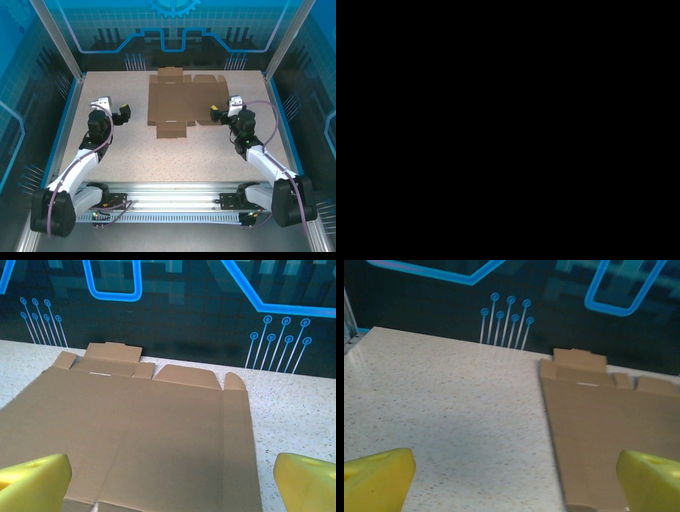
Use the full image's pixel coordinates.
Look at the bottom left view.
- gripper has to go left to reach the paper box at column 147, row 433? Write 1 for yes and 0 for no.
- 1
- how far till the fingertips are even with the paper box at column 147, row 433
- 215 millimeters or so.
